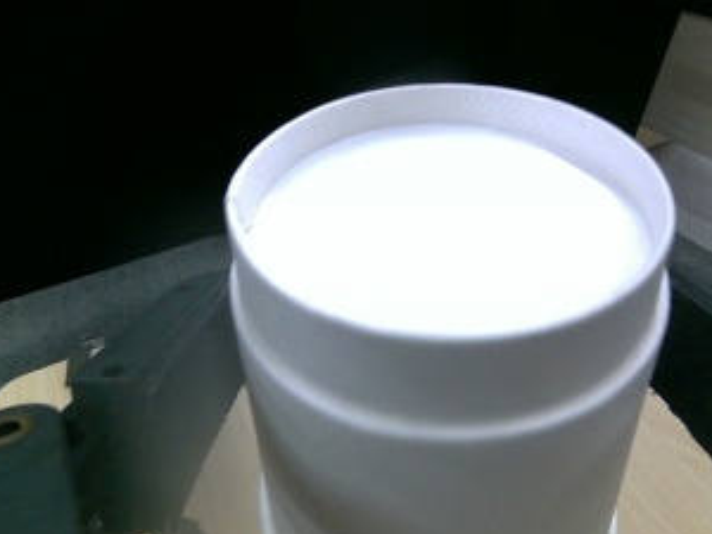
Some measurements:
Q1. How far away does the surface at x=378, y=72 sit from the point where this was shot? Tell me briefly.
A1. 1028 millimeters, roughly.

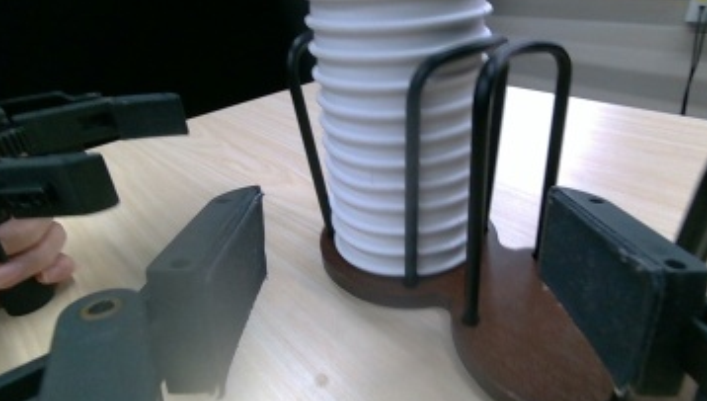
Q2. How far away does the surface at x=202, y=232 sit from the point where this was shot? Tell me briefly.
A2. 80 millimeters, roughly.

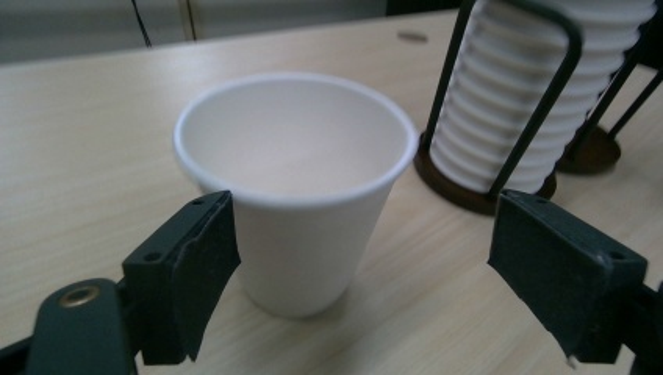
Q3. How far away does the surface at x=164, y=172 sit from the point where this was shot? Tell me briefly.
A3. 234 millimeters, roughly.

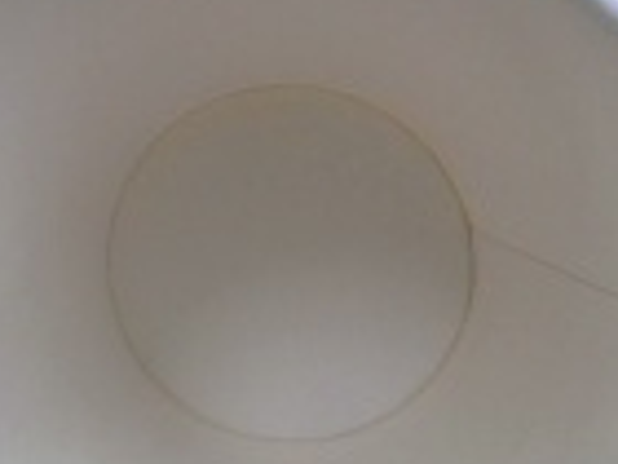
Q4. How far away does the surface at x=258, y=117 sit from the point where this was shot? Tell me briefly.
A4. 102 millimeters, roughly.

